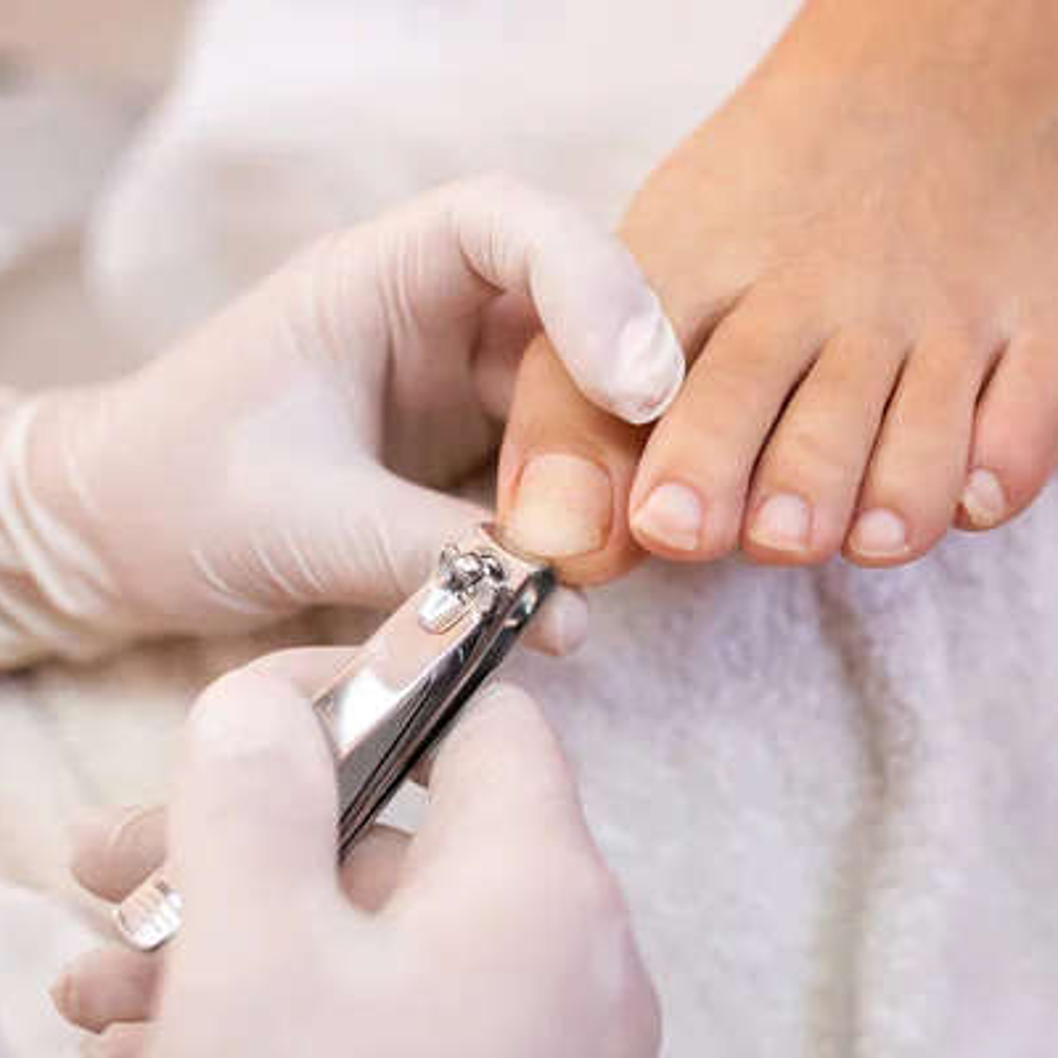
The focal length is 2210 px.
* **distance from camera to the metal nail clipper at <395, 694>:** 14.0 in
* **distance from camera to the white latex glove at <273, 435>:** 16.5 in
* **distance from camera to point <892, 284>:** 16.9 in
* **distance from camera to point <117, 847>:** 14.9 in
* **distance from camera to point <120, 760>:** 16.9 in
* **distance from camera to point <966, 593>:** 16.1 in
